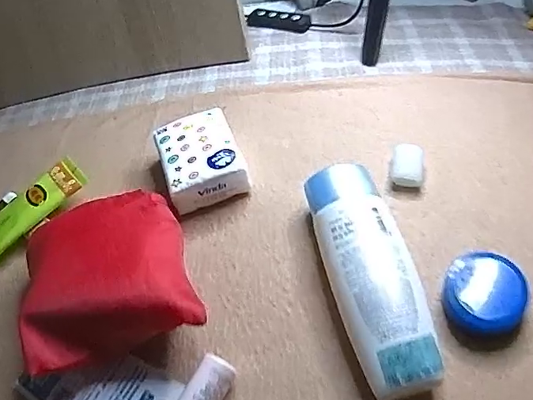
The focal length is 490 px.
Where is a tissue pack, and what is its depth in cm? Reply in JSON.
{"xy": [201, 161], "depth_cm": 32.4}
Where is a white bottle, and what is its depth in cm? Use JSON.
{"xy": [374, 280], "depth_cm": 24.7}
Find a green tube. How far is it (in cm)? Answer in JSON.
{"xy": [1, 229], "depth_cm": 34.9}
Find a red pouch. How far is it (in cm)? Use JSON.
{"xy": [102, 276], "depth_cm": 26.2}
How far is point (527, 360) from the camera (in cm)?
22.8
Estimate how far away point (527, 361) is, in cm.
22.7
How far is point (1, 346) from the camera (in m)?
0.309
